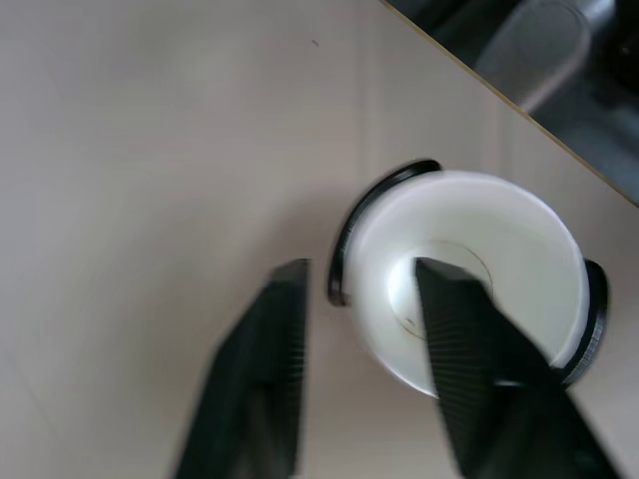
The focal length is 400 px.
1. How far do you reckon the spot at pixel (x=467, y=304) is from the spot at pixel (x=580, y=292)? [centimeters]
8.8 cm
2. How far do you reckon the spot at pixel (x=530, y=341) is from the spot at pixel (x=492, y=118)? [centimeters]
21.8 cm
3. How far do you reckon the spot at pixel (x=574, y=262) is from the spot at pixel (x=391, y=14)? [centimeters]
21.5 cm
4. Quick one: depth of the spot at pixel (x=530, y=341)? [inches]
Roughly 2.8 in from the viewpoint.
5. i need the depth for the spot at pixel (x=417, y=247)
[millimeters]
The spot at pixel (x=417, y=247) sits about 166 mm away.
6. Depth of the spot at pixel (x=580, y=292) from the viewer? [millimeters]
137 mm, roughly.
